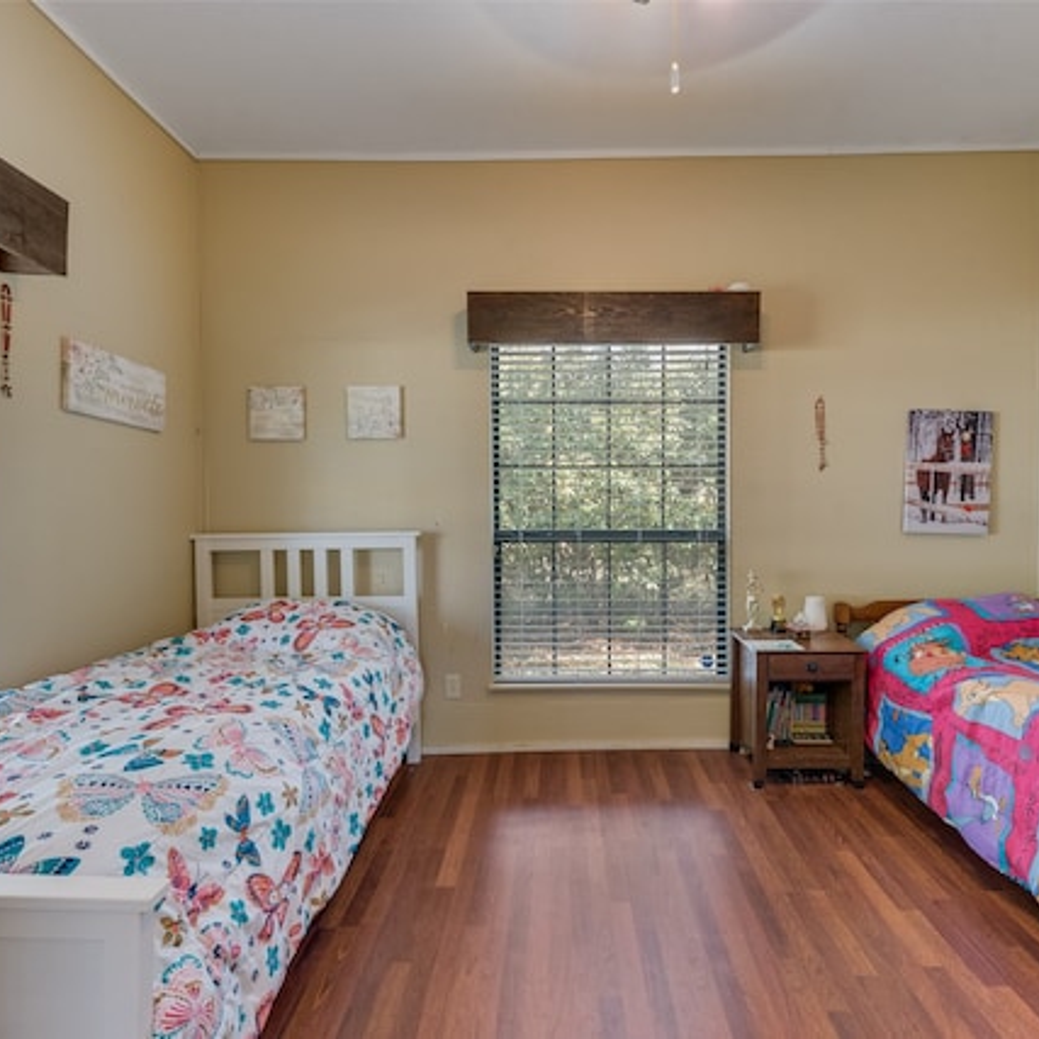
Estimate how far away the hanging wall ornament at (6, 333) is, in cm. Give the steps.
Opposite edges: (6, 282), (6, 398)
True size ≈ 35.1 cm
Apparent size = 398 - 282 = 116 px
Focal length ≈ 630 px
Depth = focal length · true size / apparent size = 630 · 35.1 / 116 = 190.6 cm
